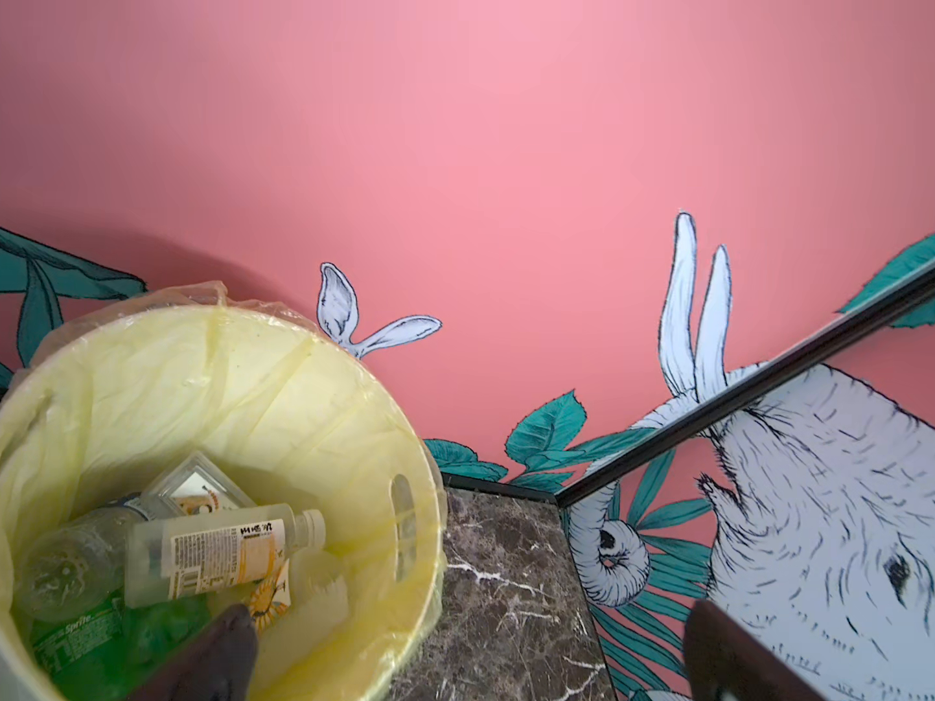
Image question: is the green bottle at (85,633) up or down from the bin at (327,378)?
down
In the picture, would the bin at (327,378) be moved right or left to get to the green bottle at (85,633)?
left
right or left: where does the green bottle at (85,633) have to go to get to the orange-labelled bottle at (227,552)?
right
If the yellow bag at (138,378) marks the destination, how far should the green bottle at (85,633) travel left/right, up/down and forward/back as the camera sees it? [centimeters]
right 6.2 cm / up 18.8 cm / back 2.6 cm
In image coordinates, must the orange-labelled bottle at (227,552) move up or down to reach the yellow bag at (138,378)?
up
